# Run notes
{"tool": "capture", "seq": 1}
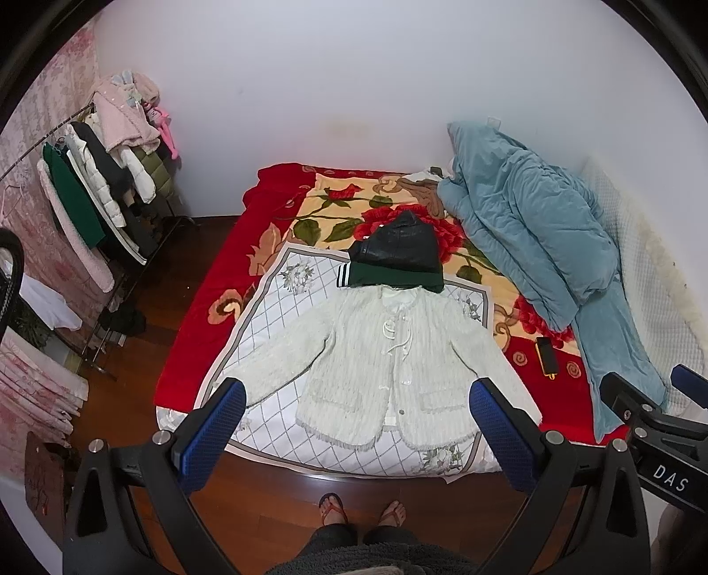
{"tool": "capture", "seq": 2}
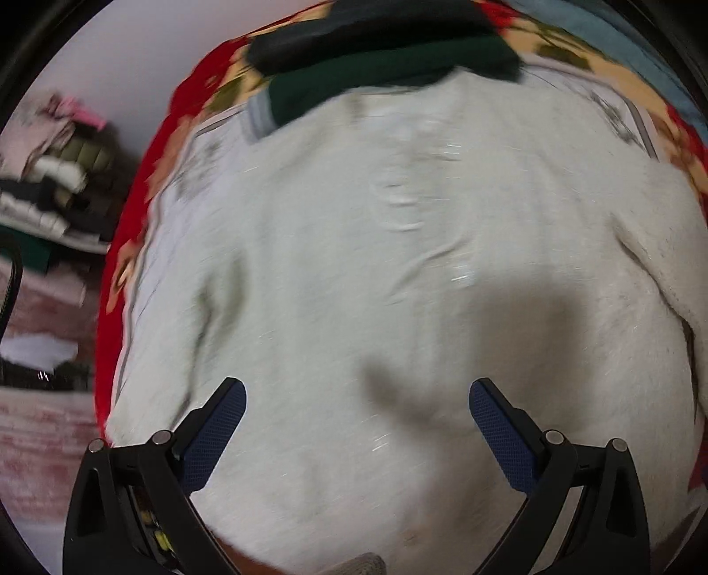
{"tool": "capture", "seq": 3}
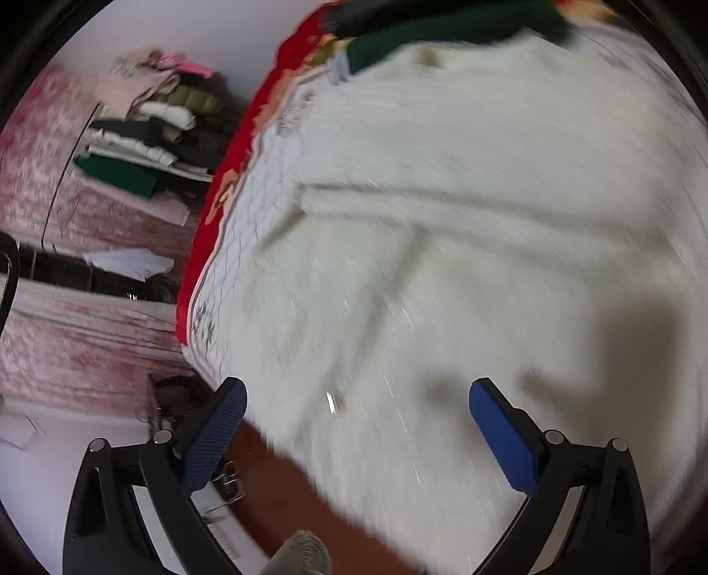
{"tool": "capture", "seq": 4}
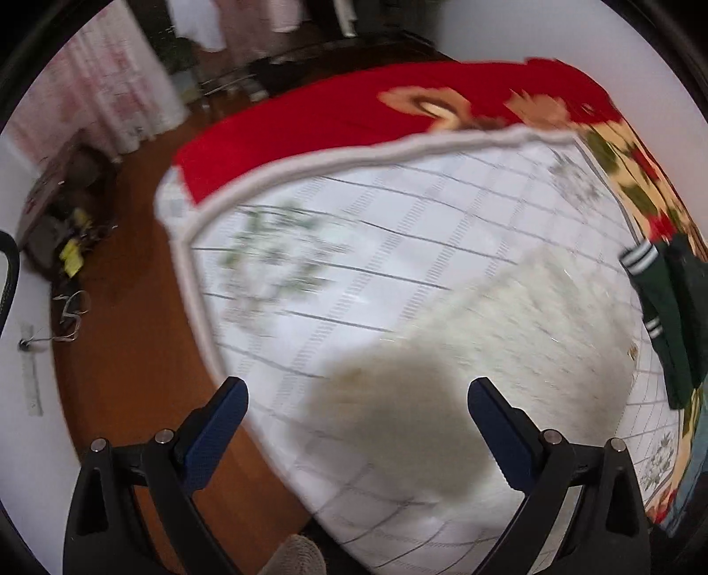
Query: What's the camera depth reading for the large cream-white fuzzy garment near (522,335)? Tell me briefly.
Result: About 26.3 cm.
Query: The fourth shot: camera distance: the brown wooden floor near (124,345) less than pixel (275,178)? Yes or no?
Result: no
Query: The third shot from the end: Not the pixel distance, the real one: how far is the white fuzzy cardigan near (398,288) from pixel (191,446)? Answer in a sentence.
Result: I'd say 18.1 cm.
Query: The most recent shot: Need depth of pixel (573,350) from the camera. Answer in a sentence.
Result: That's 25.4 cm.
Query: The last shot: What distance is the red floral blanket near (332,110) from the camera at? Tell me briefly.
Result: Estimated at 38.1 cm.
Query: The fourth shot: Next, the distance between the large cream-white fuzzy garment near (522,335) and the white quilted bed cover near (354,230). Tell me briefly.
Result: Around 22.9 cm, point to point.
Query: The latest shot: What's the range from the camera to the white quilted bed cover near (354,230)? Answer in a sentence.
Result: The depth is 30.2 cm.
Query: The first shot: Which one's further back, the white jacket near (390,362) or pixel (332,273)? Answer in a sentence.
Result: I think pixel (332,273).
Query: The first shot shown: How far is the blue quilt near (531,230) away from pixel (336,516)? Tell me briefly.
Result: Roughly 142.0 cm.
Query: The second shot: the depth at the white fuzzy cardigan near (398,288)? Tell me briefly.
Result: Estimated at 21.3 cm.
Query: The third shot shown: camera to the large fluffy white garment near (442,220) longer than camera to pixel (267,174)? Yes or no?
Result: no
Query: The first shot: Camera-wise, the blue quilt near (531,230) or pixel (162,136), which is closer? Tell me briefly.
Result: Closer: the blue quilt near (531,230)
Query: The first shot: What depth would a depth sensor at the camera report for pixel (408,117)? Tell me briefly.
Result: Around 117.3 cm.
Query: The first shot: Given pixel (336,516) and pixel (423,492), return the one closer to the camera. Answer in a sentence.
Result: Pixel (336,516) sits closer.
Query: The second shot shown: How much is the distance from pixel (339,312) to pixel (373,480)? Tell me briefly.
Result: ~14.2 cm
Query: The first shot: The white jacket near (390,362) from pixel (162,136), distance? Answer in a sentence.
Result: The distance is about 187.0 cm.
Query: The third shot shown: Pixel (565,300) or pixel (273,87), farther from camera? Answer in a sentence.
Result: I'd go with pixel (273,87).
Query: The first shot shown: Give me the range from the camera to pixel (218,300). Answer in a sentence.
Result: I'd estimate 95.5 cm.
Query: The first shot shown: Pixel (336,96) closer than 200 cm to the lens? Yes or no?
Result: yes
